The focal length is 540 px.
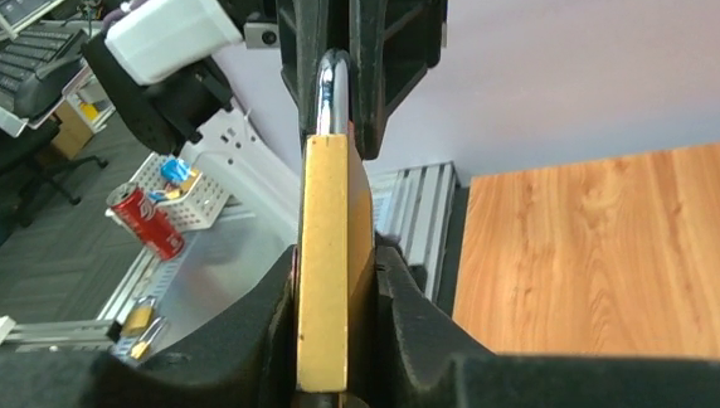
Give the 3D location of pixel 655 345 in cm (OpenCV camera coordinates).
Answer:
(28.7, 13.7, 52.3)

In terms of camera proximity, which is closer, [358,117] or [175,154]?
[358,117]

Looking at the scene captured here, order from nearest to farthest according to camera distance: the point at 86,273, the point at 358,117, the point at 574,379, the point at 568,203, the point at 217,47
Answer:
the point at 574,379 → the point at 358,117 → the point at 217,47 → the point at 568,203 → the point at 86,273

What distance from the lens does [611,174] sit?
0.707 m

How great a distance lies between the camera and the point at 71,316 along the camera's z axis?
2427 millimetres

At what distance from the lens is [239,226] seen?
0.952 meters

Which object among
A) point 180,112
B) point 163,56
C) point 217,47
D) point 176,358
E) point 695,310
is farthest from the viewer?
point 695,310

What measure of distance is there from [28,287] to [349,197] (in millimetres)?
3211

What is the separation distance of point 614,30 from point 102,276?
99.22 inches

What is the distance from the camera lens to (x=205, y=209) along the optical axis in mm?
985

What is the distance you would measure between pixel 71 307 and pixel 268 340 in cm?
276.9

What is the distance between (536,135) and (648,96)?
15.3 centimetres

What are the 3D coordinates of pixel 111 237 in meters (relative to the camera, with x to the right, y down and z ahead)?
(-1.290, 0.171, 2.826)

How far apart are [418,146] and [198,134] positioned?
16.63 inches

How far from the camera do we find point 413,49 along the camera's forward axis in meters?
0.198

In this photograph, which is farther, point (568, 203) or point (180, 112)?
point (568, 203)

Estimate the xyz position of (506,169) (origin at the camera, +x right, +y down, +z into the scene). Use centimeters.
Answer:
(22.7, -5.4, 83.5)

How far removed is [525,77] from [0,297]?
305.1 cm

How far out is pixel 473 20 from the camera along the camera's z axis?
685 millimetres

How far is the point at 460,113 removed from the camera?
0.788 meters

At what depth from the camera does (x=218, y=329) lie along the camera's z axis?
0.089 m

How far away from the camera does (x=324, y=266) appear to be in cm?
10.2

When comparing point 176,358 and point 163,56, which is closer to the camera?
point 176,358
